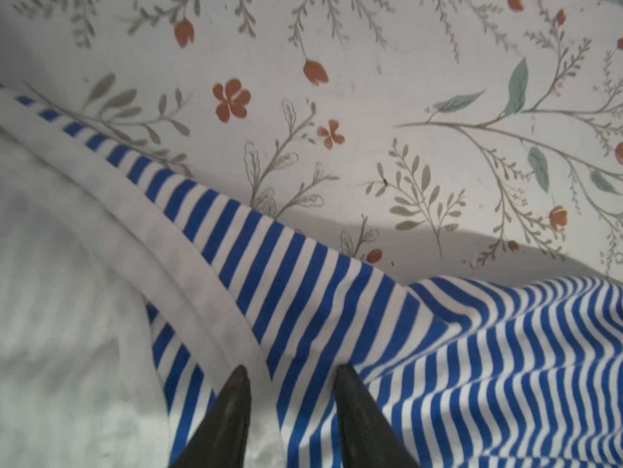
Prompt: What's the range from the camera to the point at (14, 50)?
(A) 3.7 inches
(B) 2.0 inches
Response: (A)

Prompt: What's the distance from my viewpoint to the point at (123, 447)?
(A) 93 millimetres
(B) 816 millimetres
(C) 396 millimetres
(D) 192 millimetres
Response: (A)

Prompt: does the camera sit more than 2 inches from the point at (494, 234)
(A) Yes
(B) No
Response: (A)

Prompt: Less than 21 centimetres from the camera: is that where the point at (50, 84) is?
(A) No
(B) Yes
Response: (B)

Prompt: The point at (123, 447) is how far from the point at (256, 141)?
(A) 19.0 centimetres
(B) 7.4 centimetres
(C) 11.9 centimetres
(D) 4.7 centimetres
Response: (C)

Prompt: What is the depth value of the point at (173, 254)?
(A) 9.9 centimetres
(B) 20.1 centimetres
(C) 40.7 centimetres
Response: (A)

